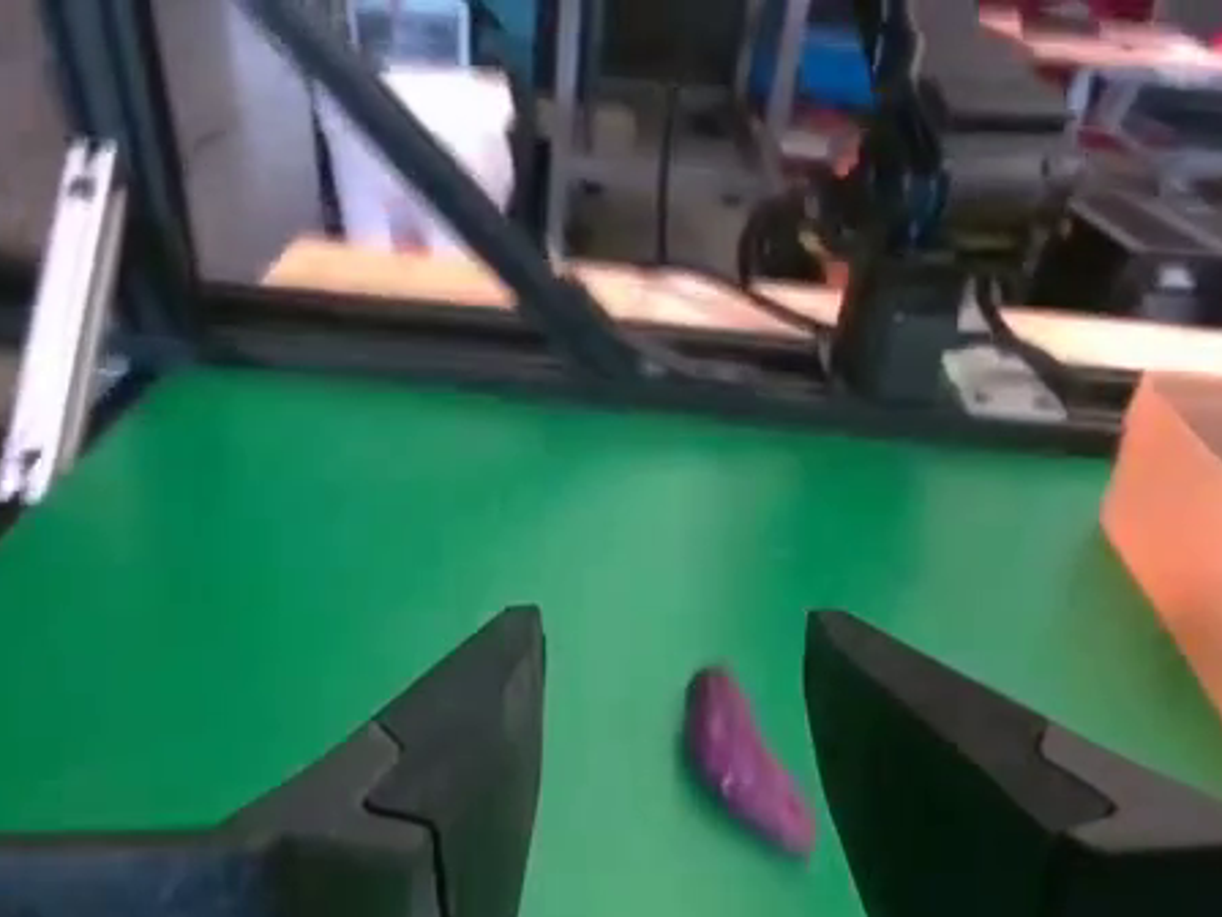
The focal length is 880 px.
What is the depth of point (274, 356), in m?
0.428
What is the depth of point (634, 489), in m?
0.376
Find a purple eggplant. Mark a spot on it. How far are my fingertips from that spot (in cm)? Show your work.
Where the fingertips would meet: at (677, 645), depth ≈ 10.9 cm
Purple eggplant: at (735, 762), depth ≈ 25.2 cm
Forward = object depth - fingertip depth = 25.2 - 10.9 = 14.3 cm
Right of the fingertips ≈ 3.1 cm
Down from the fingertips ≈ 5.8 cm
Total distance = √(forward² + right² + down²) = √(14.3² + 3.1² + 5.8²) = 15.7 cm
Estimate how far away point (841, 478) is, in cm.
40.2
